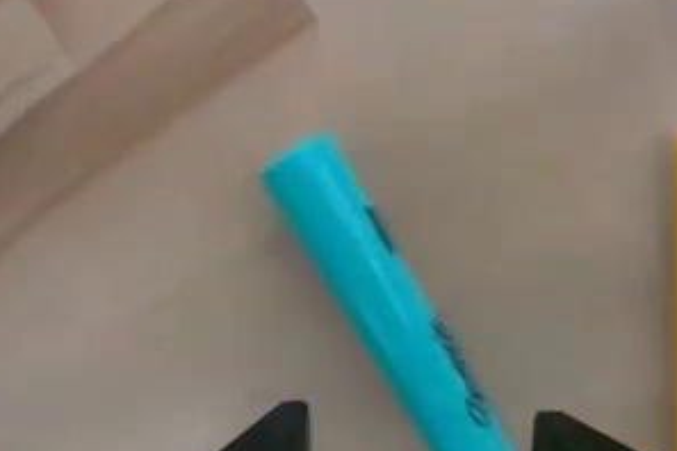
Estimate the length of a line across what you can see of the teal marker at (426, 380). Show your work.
Actual size: about 1.7 cm
Edge pixels: (396, 399), (464, 358)
Size in pixels = sqrt((464 - 396)^2 + (399 - 358)^2) = 79 px
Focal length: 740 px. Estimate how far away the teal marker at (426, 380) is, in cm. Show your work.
Distance = focal length * actual size / size in pixels = 740 * 1.7 / 79 = 15.9 cm
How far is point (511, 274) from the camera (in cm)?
16.5
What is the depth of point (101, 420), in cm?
19.0
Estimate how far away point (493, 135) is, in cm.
15.8
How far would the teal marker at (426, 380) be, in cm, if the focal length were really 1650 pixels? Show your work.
Distance = focal length * actual size / size in pixels = 1650 * 1.7 / 79 = 35.5 cm
